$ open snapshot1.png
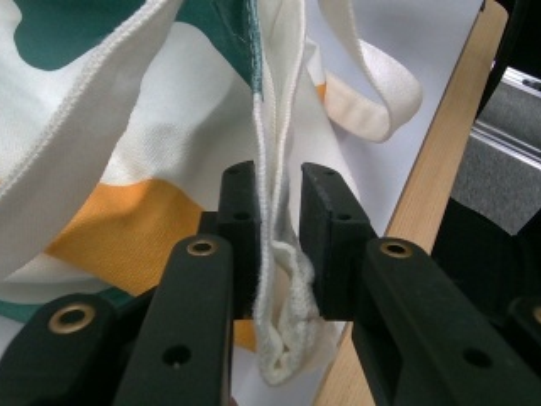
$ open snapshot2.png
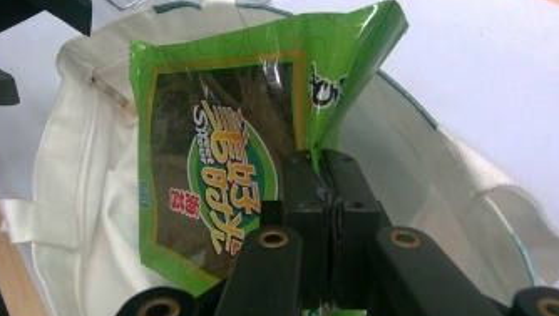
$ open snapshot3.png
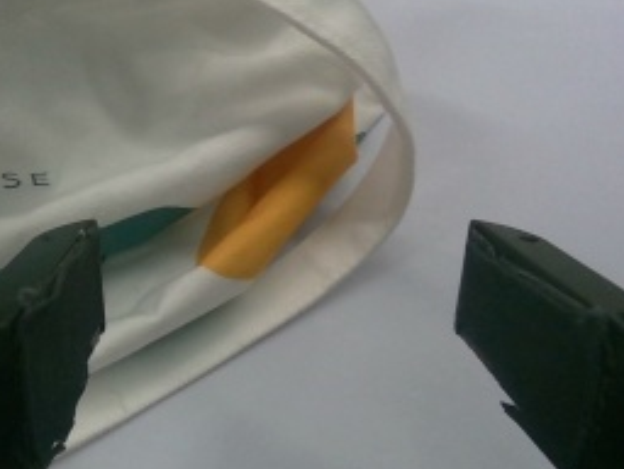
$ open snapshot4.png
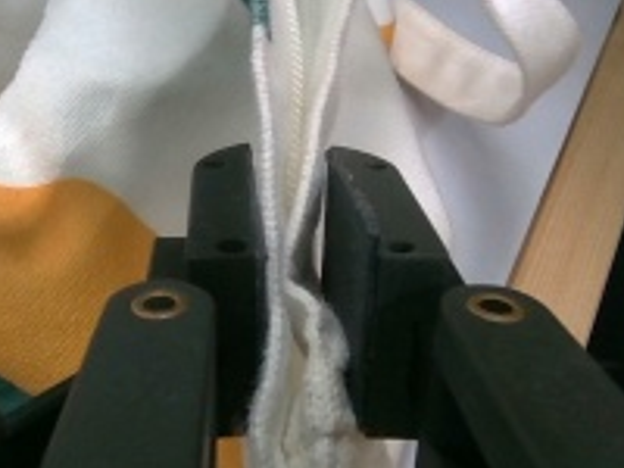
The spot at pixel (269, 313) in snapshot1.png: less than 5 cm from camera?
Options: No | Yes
No
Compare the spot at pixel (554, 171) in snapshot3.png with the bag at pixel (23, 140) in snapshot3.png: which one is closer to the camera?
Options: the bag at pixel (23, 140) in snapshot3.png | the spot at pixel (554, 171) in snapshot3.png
the bag at pixel (23, 140) in snapshot3.png
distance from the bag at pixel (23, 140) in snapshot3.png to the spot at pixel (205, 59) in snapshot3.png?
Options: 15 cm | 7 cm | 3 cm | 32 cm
7 cm
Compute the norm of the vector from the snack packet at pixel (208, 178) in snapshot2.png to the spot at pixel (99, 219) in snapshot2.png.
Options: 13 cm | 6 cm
13 cm
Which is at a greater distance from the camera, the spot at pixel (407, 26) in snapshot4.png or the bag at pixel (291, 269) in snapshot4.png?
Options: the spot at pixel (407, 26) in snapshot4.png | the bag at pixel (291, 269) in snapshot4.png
the spot at pixel (407, 26) in snapshot4.png
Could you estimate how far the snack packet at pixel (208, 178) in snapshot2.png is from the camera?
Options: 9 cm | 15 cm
15 cm
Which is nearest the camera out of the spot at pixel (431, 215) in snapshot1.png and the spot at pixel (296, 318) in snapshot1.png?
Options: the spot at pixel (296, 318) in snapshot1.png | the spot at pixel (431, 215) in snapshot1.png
the spot at pixel (296, 318) in snapshot1.png
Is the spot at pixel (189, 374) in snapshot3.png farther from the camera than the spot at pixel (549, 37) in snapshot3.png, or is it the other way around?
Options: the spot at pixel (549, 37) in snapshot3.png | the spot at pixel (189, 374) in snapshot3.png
the spot at pixel (549, 37) in snapshot3.png
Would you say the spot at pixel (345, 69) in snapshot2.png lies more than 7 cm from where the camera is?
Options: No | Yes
Yes
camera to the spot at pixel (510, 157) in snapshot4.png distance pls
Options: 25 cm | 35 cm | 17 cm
25 cm
